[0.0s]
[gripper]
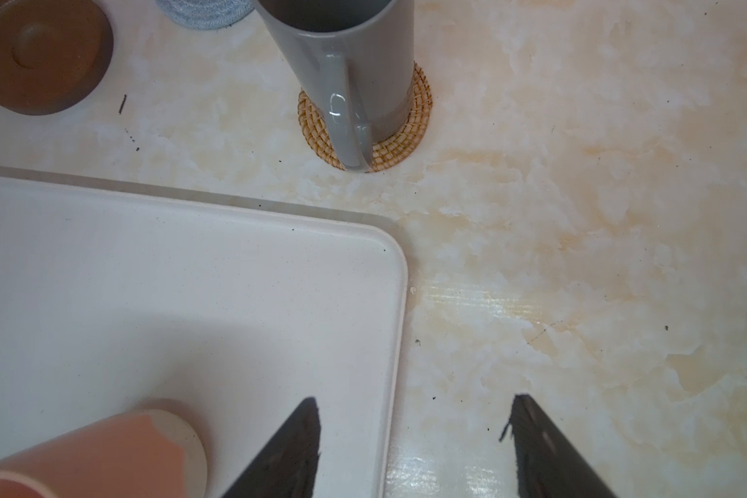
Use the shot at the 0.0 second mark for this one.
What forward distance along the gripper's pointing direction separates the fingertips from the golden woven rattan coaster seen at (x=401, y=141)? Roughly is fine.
The golden woven rattan coaster seen at (x=401, y=141) is 0.20 m ahead.

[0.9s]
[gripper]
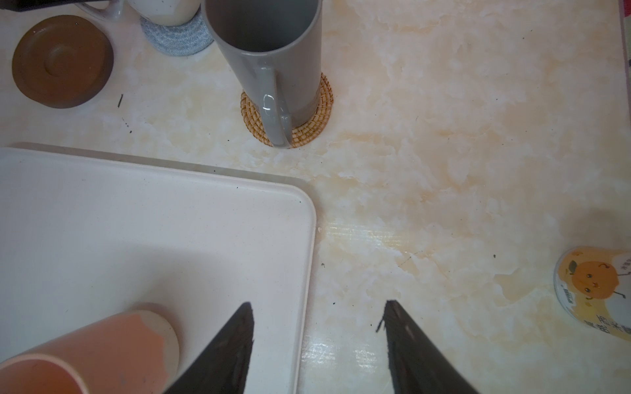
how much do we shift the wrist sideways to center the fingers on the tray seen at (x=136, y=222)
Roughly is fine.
I'd say 0.20 m to the left.

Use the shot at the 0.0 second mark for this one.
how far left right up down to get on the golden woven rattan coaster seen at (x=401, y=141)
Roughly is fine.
It needs 0.01 m to the left and 0.03 m up.

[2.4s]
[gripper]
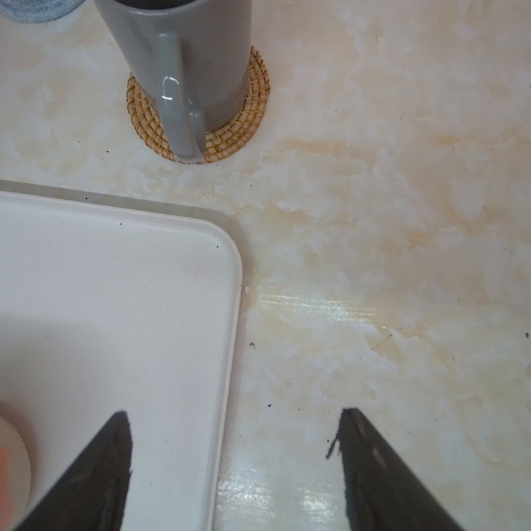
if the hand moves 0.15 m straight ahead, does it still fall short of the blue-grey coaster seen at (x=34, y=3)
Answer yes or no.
Yes.

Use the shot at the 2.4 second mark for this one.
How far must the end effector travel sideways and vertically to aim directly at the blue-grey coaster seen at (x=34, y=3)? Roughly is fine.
You'd go 0.16 m to the left and 0.11 m up.

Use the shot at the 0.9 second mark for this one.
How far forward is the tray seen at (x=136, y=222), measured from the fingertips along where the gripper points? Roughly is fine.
About 0.14 m, forward only.

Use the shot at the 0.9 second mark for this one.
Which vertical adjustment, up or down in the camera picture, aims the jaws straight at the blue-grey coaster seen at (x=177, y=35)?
Nudge it up.

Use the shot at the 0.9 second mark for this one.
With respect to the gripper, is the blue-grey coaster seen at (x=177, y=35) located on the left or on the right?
Left.

